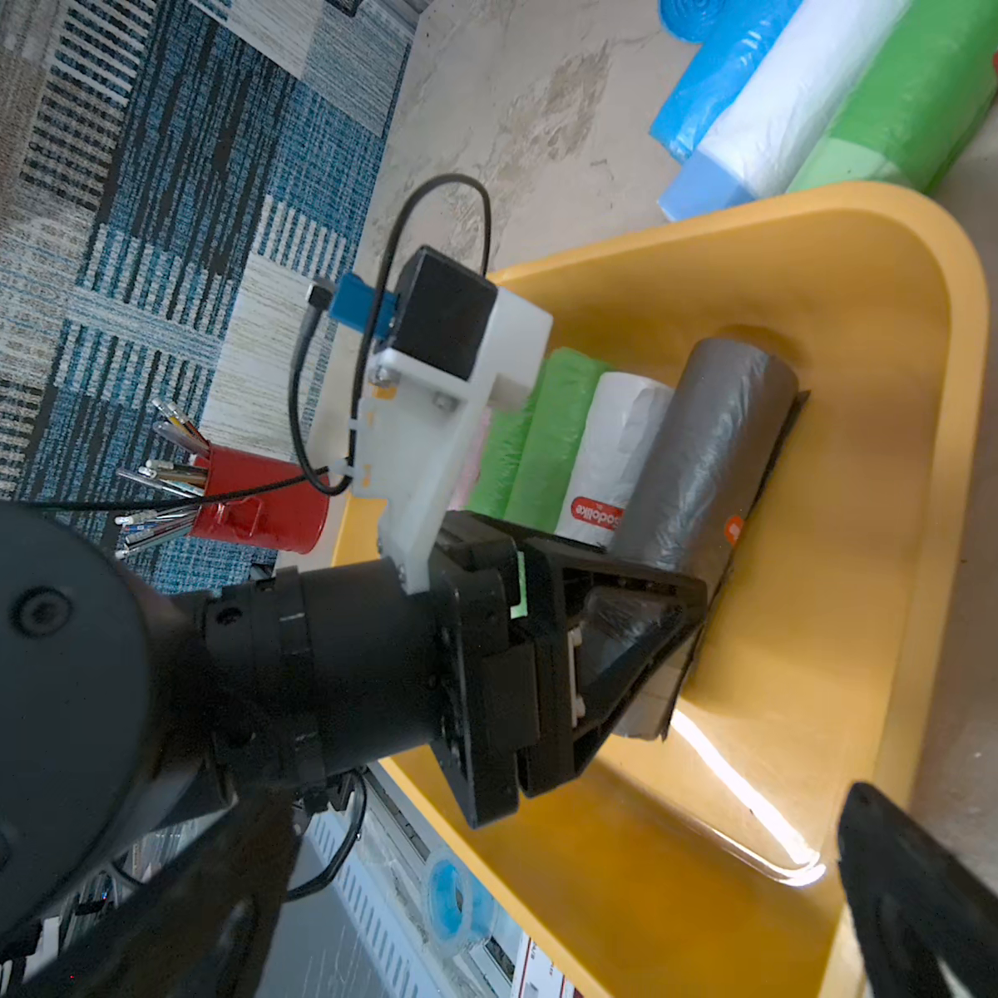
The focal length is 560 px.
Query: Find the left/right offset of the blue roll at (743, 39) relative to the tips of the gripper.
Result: That's 8.1 centimeters right.
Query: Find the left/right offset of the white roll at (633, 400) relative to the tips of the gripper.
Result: That's 2.9 centimeters right.
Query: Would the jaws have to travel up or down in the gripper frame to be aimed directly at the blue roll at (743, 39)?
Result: Go up.
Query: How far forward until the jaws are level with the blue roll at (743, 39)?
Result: About 25.7 centimeters, forward only.
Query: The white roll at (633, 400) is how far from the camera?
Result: Its depth is about 25.2 centimeters.
